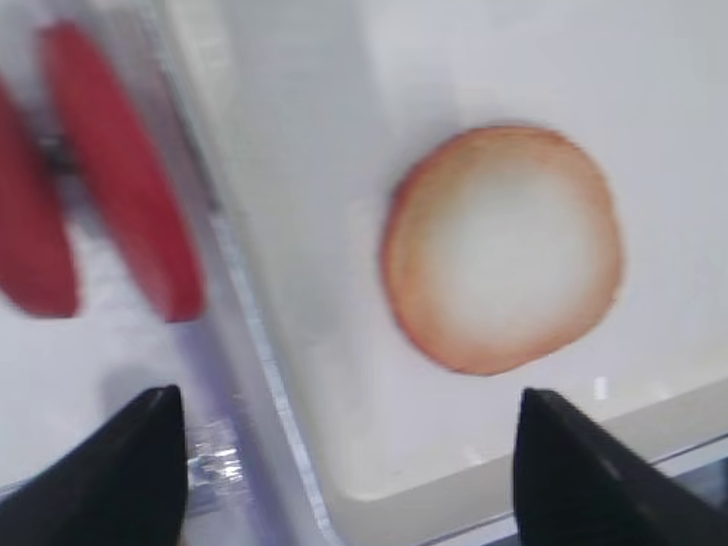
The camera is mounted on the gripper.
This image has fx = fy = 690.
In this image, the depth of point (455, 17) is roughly 9.7 in.
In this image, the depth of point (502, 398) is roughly 11.9 in.
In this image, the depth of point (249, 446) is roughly 10.9 in.
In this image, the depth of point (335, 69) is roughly 9.5 in.
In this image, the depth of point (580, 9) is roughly 10.1 in.
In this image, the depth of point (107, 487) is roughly 3.3 in.
